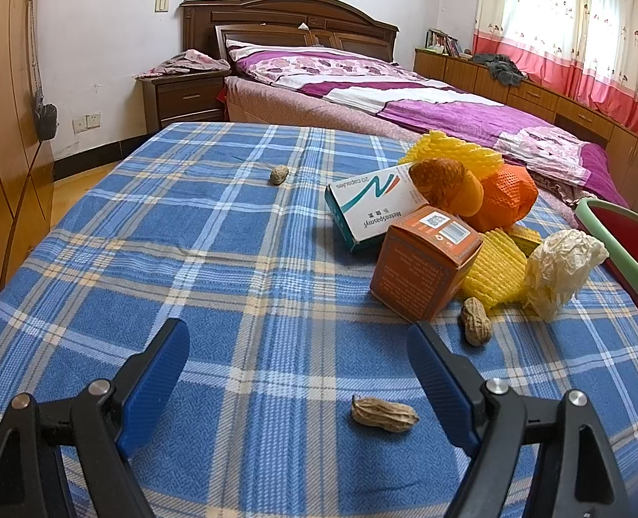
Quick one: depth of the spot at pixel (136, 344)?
Approximately 5.4 in.
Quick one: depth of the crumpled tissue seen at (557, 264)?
Approximately 6.1 in.
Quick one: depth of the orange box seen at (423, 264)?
Approximately 6.1 in.
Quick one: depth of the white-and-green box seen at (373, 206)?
Approximately 8.4 in.
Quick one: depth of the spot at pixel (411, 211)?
Approximately 8.5 in.
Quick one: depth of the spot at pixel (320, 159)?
Approximately 13.6 in.
